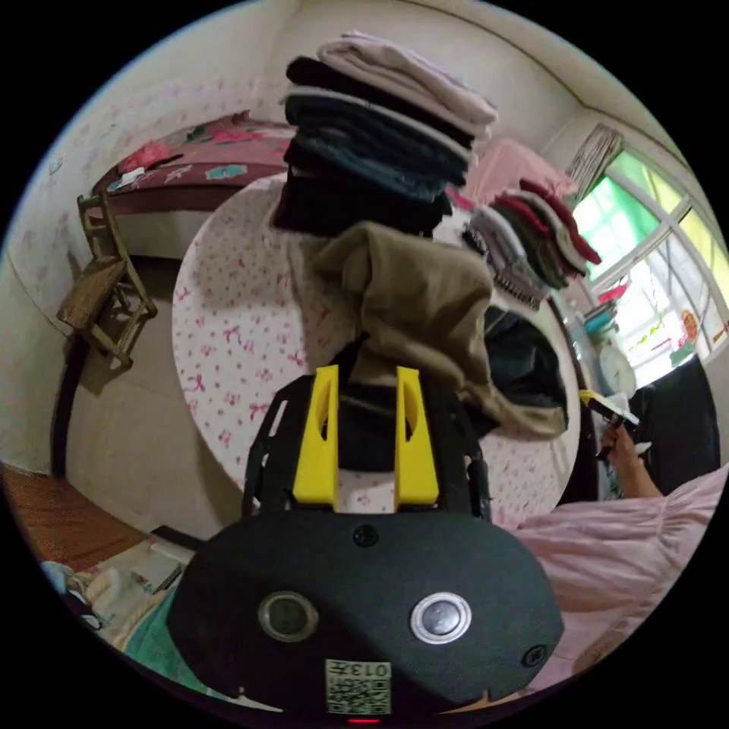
sensor-to-spot at <216, 438> distance (cm): 22
sensor-to-spot at <355, 186> distance (cm): 33
sensor-to-spot at <538, 255> distance (cm): 49
sensor-to-spot at <321, 197> distance (cm): 34
sensor-to-spot at <291, 241> distance (cm): 39
